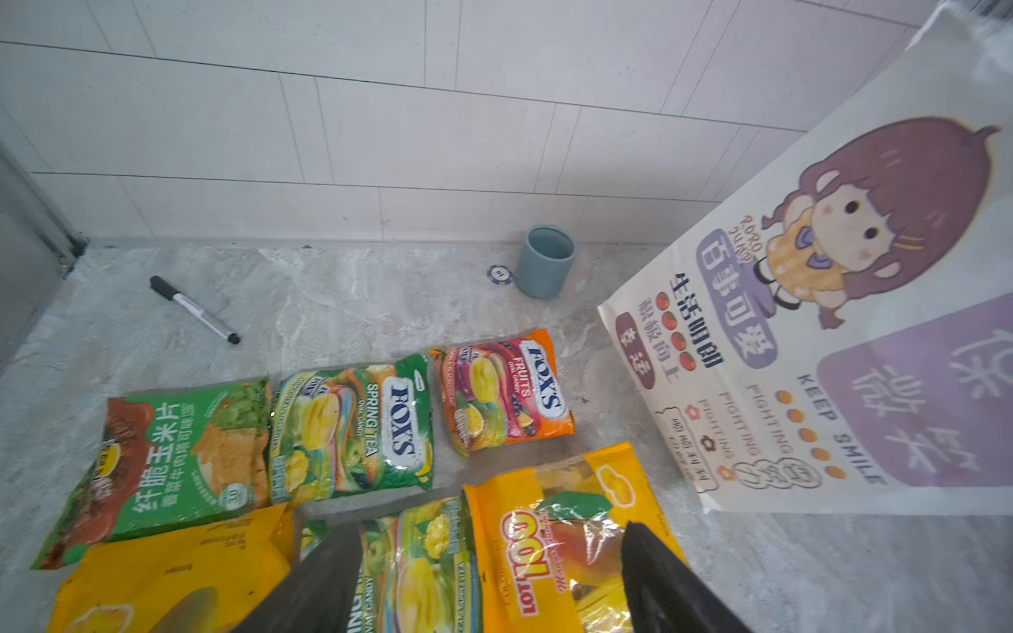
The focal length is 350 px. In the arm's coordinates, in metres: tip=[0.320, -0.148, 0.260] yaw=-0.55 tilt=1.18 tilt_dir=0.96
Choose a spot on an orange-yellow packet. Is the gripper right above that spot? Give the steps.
Orange-yellow packet: at (550, 515)
Where the gripper would land: (436, 622)
Offset right in the picture ~ 0.081 m
Offset up in the picture ~ 0.060 m
Picture right, in the arm's axes = (cos(yaw), sin(yaw)) = (cos(-0.55), sin(-0.55)) = (0.853, -0.523)
Picture up, in the arm's axes = (-sin(yaw), cos(yaw)) = (0.523, 0.853)
Move = offset right * picture right + offset up * picture up = 0.081 * (0.853, -0.523) + 0.060 * (0.523, 0.853) = (0.100, 0.009) m
New position = tip + move = (0.320, -0.148) + (0.100, 0.009) = (0.420, -0.139) m
Distance to move = sqrt(0.100**2 + 0.009**2) = 0.100 m
Lined up (within 0.02 m)? 0.100 >= 0.02, so no
